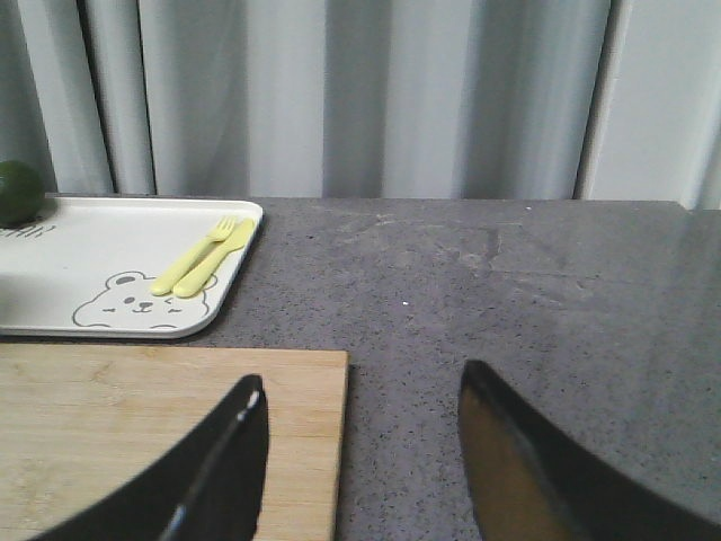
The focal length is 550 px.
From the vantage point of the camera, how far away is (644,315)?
1.584 ft

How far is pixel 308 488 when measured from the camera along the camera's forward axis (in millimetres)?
306

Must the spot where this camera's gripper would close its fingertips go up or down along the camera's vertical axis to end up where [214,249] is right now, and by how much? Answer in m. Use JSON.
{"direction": "up", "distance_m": 0.040}

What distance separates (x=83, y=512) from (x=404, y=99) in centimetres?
65.6

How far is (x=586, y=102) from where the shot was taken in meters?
0.664

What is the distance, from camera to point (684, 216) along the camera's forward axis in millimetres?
662

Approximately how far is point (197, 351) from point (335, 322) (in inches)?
4.62

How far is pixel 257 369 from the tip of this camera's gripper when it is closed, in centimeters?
28.9

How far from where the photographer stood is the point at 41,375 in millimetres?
386

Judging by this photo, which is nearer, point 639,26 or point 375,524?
point 375,524

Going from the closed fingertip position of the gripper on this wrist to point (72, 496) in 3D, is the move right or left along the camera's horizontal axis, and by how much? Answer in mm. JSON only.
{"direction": "left", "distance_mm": 157}

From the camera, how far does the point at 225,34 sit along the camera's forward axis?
661 millimetres

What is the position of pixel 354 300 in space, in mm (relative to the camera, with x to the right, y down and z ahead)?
(-2, 39, 502)

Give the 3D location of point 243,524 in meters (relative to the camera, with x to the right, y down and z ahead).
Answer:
(-0.017, 0.040, 0.084)

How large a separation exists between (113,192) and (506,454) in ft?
2.474

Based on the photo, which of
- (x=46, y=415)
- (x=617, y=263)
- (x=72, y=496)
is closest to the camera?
(x=72, y=496)

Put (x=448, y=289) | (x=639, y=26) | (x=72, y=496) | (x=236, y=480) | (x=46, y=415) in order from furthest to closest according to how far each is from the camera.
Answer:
(x=639, y=26)
(x=448, y=289)
(x=46, y=415)
(x=72, y=496)
(x=236, y=480)

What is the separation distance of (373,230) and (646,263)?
0.931 feet

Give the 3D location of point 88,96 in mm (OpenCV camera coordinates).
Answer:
(-325, -195, 677)

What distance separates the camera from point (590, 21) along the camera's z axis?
0.622 metres

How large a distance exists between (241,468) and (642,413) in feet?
1.219

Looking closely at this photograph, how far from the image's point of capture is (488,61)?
2.127 feet

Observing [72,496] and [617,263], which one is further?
[617,263]

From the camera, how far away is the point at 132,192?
2.406 feet

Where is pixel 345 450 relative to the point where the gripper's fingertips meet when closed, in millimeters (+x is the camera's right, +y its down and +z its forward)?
(-10, 89, 232)

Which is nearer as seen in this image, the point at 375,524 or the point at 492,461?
the point at 492,461

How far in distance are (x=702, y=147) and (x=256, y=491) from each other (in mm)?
724
